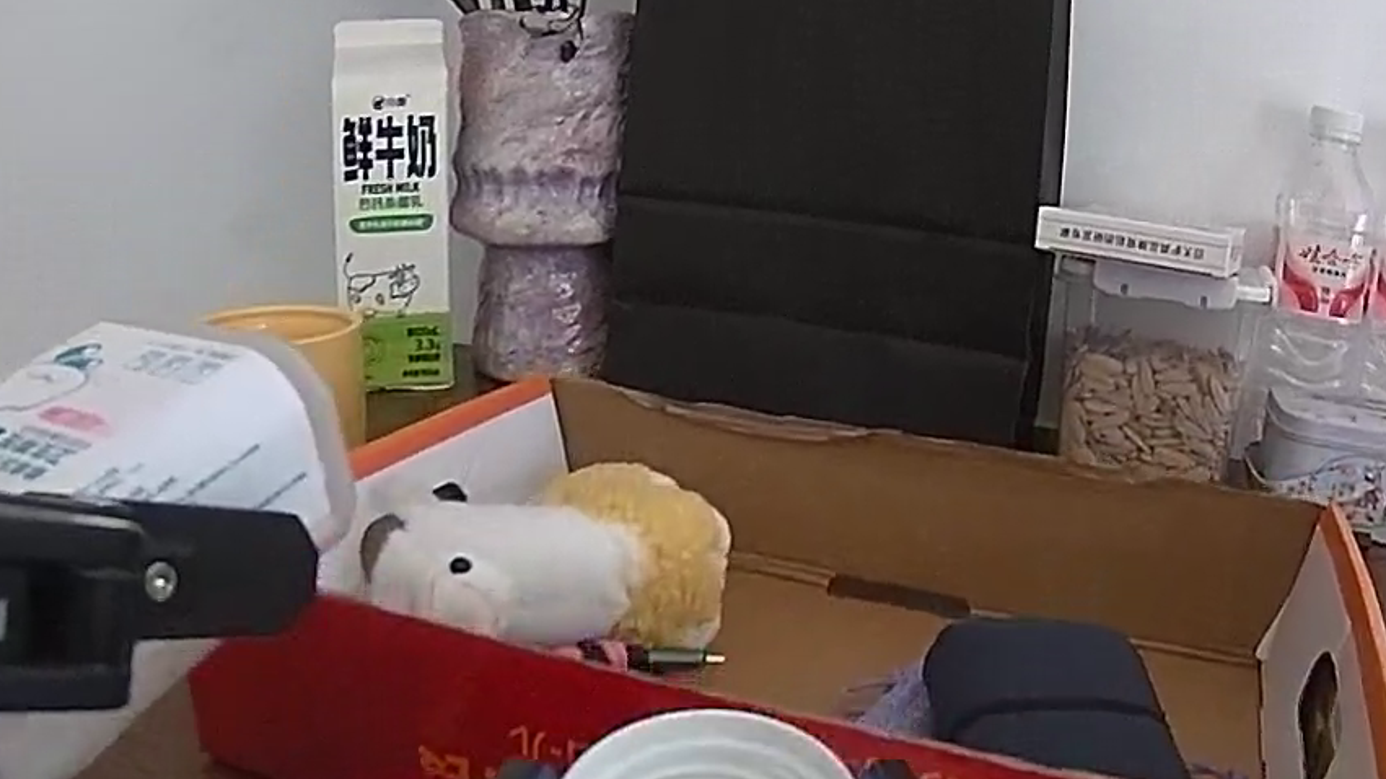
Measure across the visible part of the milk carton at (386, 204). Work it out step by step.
Actual span ~ 7.0 cm
Edges: (336, 205), (449, 204)
Span in pixels = sqrt((449 - 336)**2 + (205 - 204)**2) = 113 px
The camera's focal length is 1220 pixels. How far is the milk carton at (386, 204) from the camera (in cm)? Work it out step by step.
Depth = focal length * actual span / span in pixels = 1220 * 7.0 / 113 = 75.6 cm
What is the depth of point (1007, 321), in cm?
64.4
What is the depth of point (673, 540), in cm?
40.0
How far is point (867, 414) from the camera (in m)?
0.690
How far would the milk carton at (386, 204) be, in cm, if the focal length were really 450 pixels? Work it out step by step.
Depth = focal length * actual span / span in pixels = 450 * 7.0 / 113 = 27.9 cm
